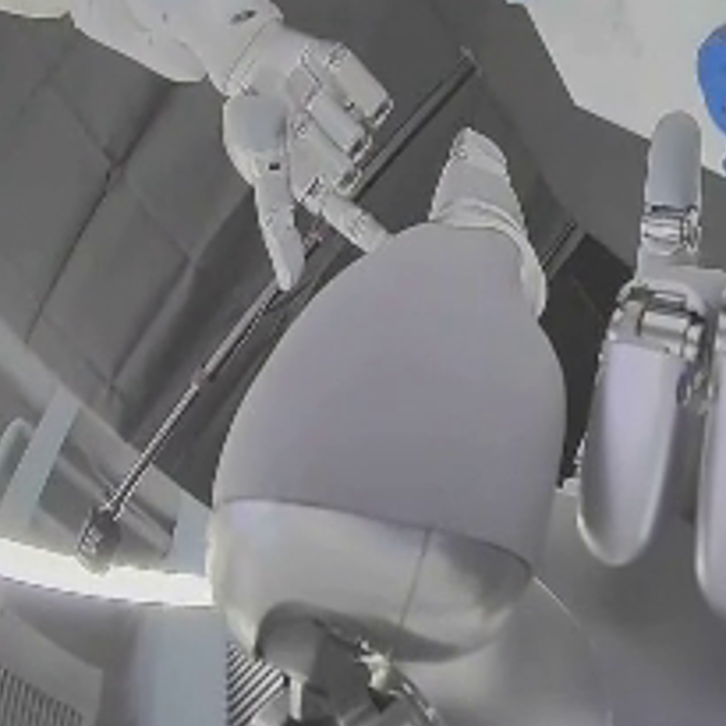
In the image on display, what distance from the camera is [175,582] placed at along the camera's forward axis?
1889 millimetres

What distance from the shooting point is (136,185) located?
3.612ft

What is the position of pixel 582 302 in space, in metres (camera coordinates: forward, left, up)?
(0.872, -0.420, 0.086)

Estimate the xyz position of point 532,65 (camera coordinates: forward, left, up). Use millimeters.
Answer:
(435, -165, 244)

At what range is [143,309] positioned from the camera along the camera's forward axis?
1224mm

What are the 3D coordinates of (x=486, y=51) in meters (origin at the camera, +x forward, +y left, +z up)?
(0.553, -0.145, 0.319)

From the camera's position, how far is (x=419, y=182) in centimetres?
114.7

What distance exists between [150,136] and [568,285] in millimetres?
970

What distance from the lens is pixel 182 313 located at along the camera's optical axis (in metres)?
1.24

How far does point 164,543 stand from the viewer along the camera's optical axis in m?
2.27

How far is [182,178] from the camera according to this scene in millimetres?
1114

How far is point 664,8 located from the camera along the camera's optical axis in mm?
188

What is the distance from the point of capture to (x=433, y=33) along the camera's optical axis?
3.435 ft
